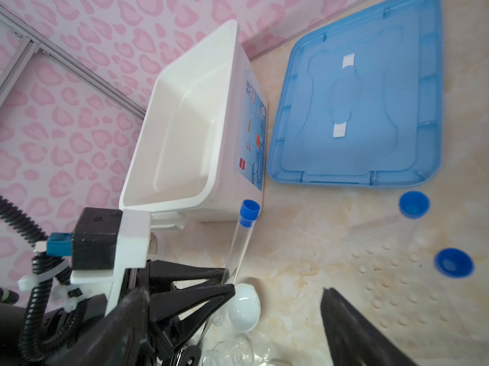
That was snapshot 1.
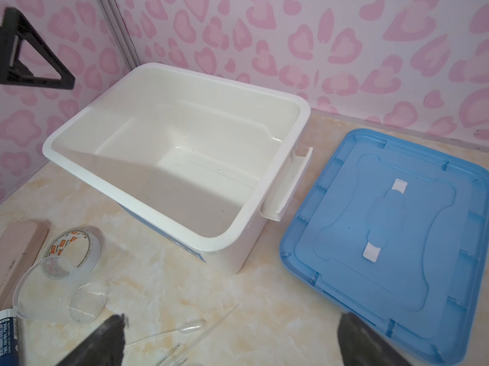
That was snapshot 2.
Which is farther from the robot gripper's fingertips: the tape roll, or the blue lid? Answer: the tape roll
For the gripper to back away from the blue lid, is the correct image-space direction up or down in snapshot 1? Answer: down
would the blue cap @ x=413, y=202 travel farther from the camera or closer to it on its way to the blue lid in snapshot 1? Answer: farther
